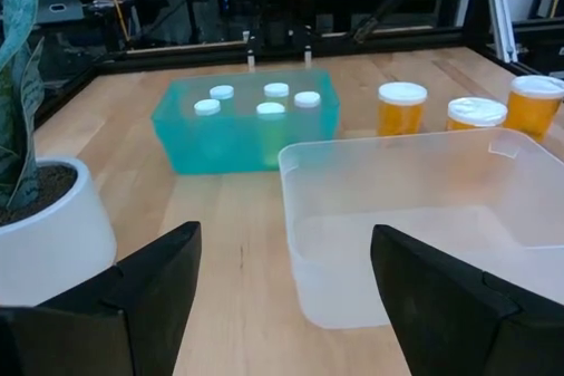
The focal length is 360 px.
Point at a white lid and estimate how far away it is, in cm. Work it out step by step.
Location: (401, 93)
Endpoints: (379, 93), (427, 93)
Span in pixels = 427 - 379 = 48 px
Actual span: about 4.7 cm
Distance = focal length * actual span / span in pixels = 360 * 4.7 / 48 = 35.2 cm
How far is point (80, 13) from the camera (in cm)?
183.7
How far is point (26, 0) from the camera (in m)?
0.196
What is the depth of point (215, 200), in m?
0.358
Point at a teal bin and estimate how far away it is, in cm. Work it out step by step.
Location: (221, 137)
Endpoints: (153, 128), (338, 116)
Span in pixels = sqrt((338 - 153)^2 + (128 - 116)^2) = 185 px
Actual span: about 18.3 cm
Distance = focal length * actual span / span in pixels = 360 * 18.3 / 185 = 35.6 cm
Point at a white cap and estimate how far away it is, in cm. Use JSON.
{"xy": [545, 87], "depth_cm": 34.3}
